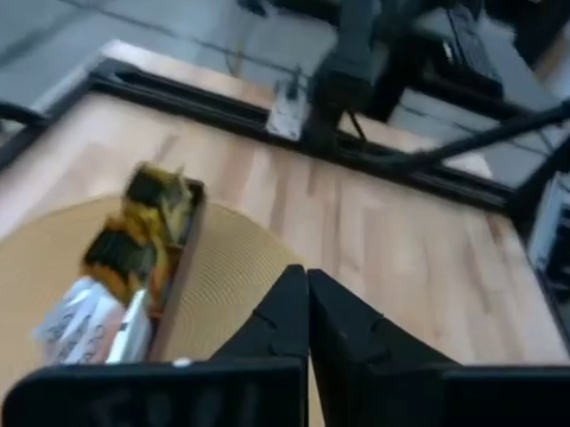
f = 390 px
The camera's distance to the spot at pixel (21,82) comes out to 182.5 cm.
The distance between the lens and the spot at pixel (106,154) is 50.3 cm.
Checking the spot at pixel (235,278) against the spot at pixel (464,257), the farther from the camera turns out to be the spot at pixel (464,257).
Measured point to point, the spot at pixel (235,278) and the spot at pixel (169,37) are 252.3 cm apart.
